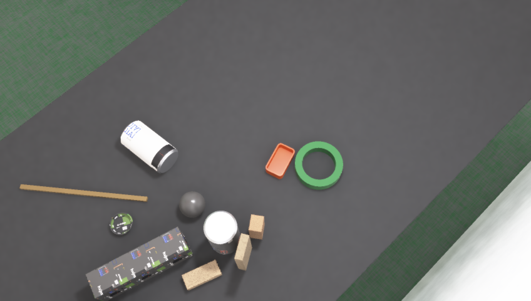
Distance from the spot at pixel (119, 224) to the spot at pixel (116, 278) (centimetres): 14.4
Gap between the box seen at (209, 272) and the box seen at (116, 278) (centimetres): 2.9
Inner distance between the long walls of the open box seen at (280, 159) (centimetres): 3.7
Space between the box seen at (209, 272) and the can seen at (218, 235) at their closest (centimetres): 1.7
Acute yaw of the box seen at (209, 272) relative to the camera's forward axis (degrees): 68
